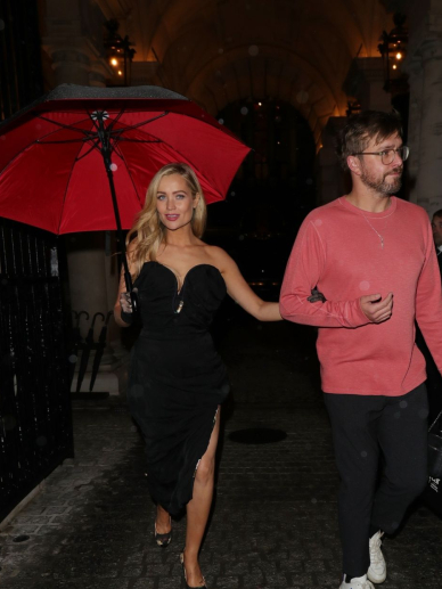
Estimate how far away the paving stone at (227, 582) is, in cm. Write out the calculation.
Edges: (214, 579), (243, 582)
Physical size ≈ 17.5 cm
Size in the image = √((243 - 214)² + (582 - 579)²) = 29 px
Focal length ≈ 660 px
Distance from the camera = focal length · physical size / size in the image = 660 · 17.5 / 29 = 398.3 cm
